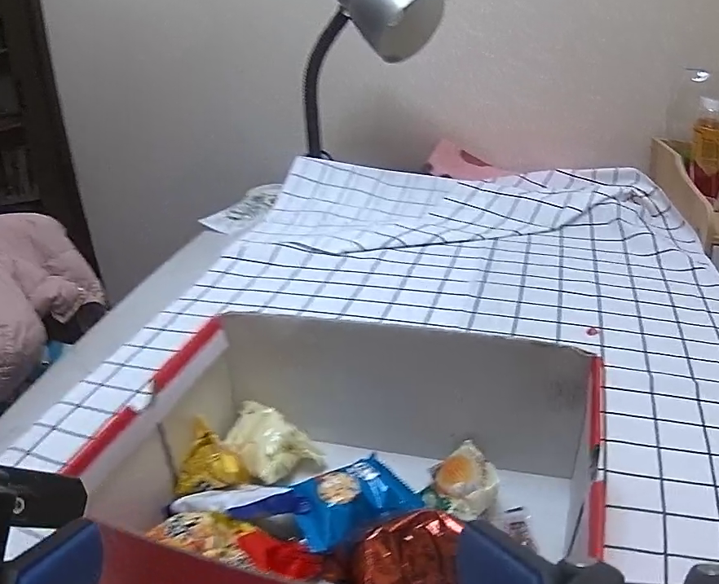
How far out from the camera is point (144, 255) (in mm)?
1391

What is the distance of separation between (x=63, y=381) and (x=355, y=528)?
388mm

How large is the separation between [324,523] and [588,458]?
0.164 m

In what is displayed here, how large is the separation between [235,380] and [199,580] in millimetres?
229

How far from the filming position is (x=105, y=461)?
1.050 ft

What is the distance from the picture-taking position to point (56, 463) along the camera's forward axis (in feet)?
1.492

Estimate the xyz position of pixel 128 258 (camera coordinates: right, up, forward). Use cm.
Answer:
(-55.6, 9.2, 140.4)

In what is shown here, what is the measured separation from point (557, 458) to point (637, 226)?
21.90 inches

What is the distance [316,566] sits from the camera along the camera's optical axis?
1.118ft

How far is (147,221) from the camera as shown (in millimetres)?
1350

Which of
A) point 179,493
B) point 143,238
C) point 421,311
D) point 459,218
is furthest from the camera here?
point 143,238

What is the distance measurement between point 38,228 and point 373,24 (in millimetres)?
779

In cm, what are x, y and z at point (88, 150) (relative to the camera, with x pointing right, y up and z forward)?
(-61.8, 35.0, 129.7)

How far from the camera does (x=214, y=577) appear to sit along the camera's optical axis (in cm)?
24.3

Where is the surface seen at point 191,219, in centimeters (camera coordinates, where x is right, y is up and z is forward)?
(-37.1, 16.9, 132.4)

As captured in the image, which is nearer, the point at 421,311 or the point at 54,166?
the point at 421,311

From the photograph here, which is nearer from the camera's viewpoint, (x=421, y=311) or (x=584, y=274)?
(x=421, y=311)

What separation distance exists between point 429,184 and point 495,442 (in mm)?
655

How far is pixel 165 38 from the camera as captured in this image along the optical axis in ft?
3.796

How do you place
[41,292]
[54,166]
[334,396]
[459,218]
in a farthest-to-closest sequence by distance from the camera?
[54,166]
[41,292]
[459,218]
[334,396]

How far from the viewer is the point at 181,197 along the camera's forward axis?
1.309m

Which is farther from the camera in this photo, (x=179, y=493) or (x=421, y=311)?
(x=421, y=311)

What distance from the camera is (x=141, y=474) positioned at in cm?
35.5
